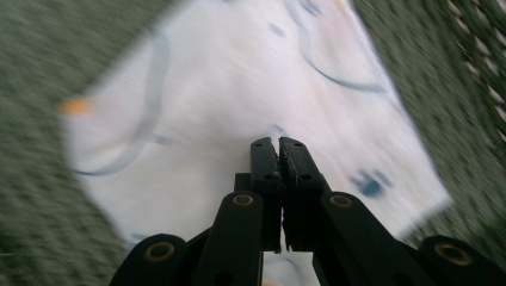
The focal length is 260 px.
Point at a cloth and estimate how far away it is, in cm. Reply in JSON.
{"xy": [241, 72], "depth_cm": 9.8}
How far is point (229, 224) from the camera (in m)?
0.06
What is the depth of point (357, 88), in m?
0.12
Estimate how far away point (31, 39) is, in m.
0.12
